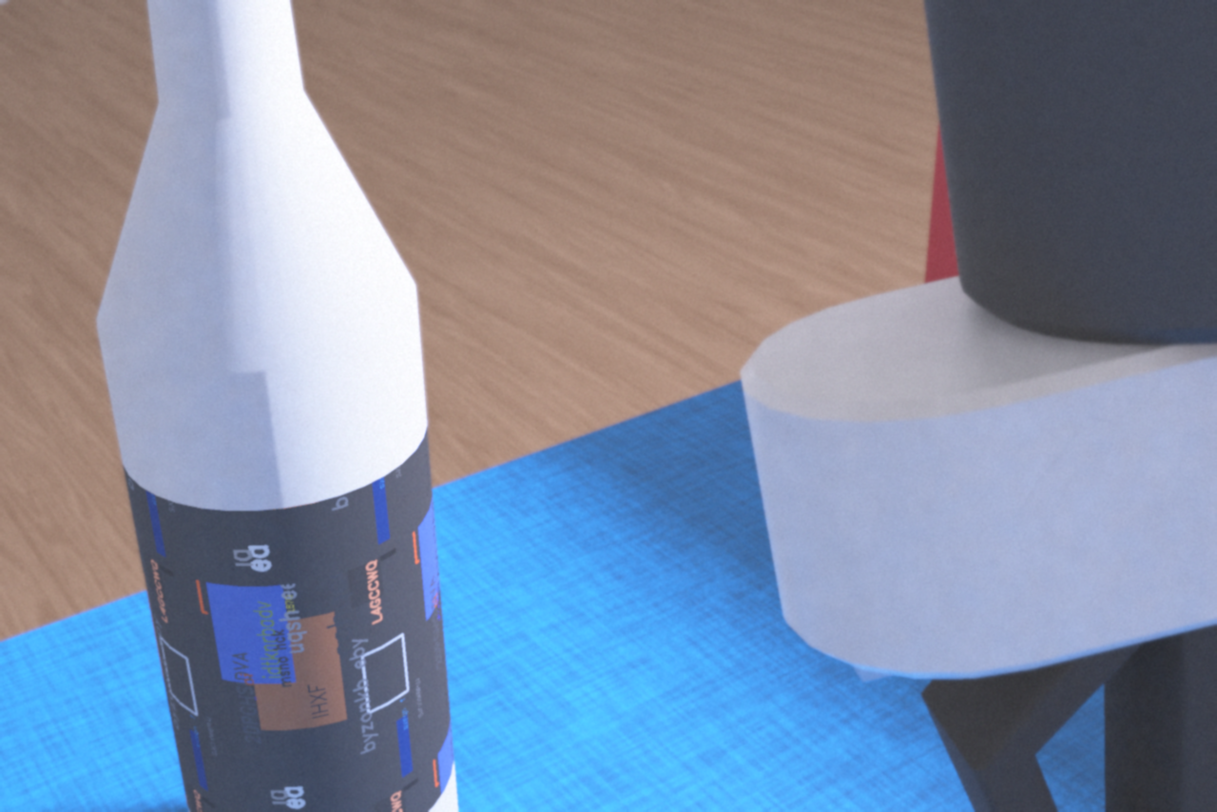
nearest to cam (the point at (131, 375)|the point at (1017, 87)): The point at (1017, 87).
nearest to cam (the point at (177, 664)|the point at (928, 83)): The point at (177, 664).
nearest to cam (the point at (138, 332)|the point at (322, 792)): The point at (138, 332).
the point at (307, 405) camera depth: 0.348 meters.
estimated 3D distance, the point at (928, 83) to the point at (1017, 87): 3.412 meters.
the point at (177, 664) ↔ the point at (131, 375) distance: 0.083 meters.
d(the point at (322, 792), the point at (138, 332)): 0.132 meters.
